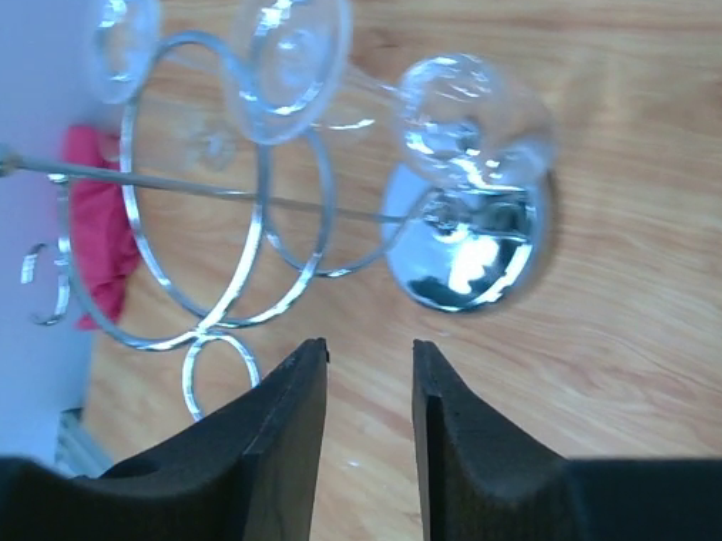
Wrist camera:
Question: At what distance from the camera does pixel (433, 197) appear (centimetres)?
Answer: 44.9 centimeters

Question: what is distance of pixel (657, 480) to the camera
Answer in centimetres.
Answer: 3.2 centimeters

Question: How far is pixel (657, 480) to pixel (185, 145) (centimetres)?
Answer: 74.9 centimeters

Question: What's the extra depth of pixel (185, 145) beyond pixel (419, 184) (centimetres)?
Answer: 26.8 centimeters

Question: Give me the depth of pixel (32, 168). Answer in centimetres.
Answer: 25.2 centimeters

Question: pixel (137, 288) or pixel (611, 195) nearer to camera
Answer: Pixel (611, 195)

